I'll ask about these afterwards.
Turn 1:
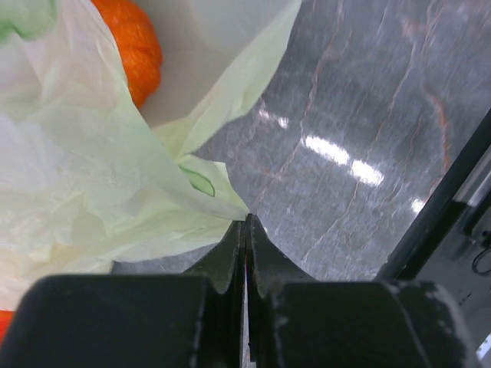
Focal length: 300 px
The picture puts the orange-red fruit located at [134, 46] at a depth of 20.1 cm.
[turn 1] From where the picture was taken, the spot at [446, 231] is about 29.3 cm away.
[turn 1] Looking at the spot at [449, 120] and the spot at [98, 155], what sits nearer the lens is the spot at [98, 155].
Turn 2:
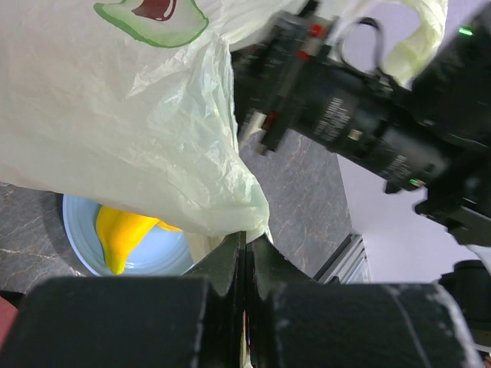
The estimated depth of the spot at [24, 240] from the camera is 28.6 cm.
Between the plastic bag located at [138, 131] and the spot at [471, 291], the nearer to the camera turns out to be the plastic bag located at [138, 131].
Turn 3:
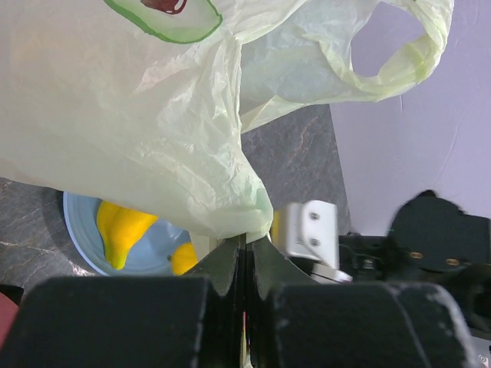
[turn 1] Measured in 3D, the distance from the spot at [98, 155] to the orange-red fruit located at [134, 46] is 7.8 cm.
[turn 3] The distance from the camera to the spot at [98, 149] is 12.3 cm.
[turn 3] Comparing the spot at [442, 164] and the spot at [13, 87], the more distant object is the spot at [442, 164].
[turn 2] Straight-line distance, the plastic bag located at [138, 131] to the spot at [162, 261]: 29.8 cm.
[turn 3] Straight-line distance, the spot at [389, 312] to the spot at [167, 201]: 10.6 cm.
